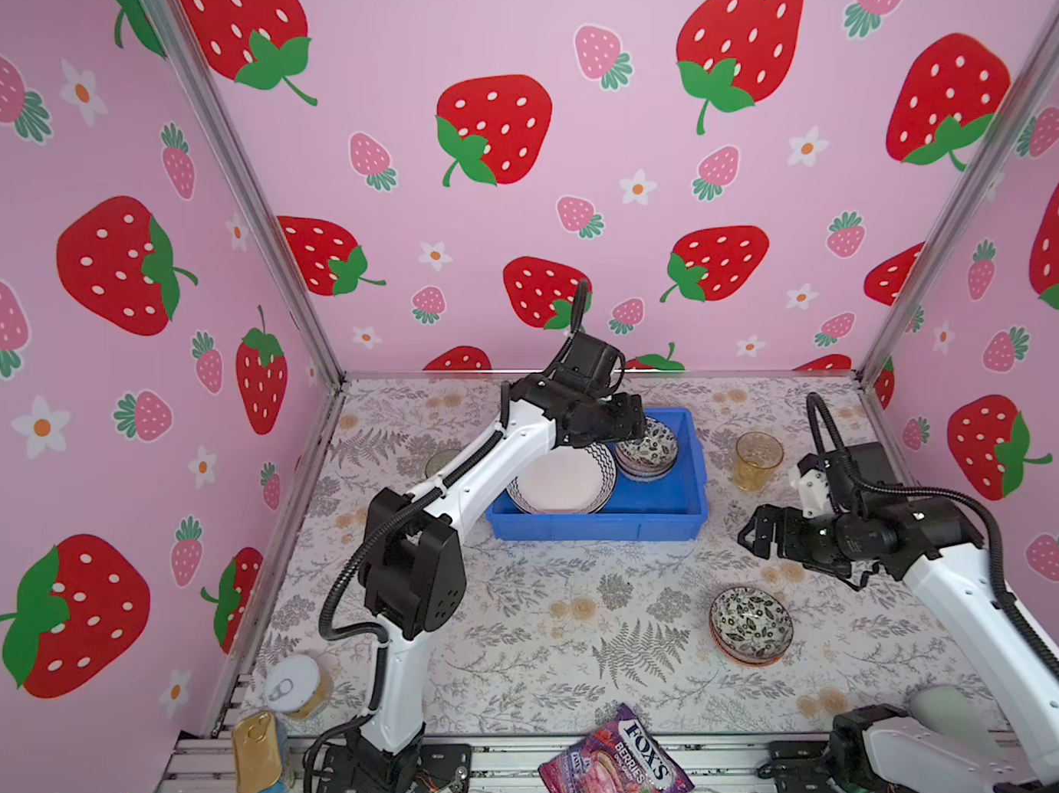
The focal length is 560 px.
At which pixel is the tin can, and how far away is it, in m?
(297, 686), 0.781 m
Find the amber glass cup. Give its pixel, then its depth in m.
(751, 464), 0.991 m
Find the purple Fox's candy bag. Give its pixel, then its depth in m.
(616, 775), 0.730 m
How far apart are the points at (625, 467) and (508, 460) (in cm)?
44.1
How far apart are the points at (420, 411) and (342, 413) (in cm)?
16.5
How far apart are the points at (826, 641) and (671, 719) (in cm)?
27.6
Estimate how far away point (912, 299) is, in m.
1.09
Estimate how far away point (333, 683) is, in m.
0.84
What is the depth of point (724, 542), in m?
0.98
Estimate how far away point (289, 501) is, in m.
1.09
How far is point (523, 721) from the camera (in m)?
0.80
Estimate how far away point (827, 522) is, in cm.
65.8
